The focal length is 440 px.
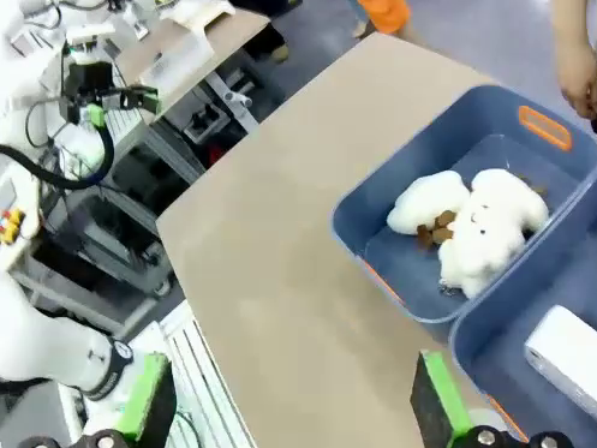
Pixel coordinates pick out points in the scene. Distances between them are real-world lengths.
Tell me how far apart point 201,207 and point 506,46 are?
1.79 meters

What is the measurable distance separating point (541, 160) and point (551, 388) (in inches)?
11.12

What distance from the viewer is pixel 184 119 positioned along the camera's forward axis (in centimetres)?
236.1

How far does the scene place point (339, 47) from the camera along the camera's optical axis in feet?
8.56

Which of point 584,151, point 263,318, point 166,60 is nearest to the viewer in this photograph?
point 584,151

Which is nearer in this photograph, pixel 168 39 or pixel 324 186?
pixel 324 186

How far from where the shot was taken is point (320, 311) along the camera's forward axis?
21.63 inches

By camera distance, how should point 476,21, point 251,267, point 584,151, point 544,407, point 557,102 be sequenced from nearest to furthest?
1. point 544,407
2. point 584,151
3. point 251,267
4. point 557,102
5. point 476,21

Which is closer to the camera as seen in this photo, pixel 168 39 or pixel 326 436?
pixel 326 436

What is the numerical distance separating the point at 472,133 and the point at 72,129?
5.401ft

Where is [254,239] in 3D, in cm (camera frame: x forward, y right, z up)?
(68.2, -6.9, -2.4)

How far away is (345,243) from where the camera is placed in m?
0.50

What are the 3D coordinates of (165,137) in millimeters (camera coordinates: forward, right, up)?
(1775, -561, 371)

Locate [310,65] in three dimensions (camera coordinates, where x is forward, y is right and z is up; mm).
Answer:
(2650, 82, 1003)

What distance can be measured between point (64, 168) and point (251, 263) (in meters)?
1.35

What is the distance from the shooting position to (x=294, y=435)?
1.539ft

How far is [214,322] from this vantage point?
0.63 m

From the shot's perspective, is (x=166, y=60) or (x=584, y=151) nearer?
(x=584, y=151)

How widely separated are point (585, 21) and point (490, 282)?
0.47m

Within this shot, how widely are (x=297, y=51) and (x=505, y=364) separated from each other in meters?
2.80

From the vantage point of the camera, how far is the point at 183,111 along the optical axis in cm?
235.6

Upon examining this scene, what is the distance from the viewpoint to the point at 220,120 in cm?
228.1

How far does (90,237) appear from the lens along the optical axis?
6.719ft
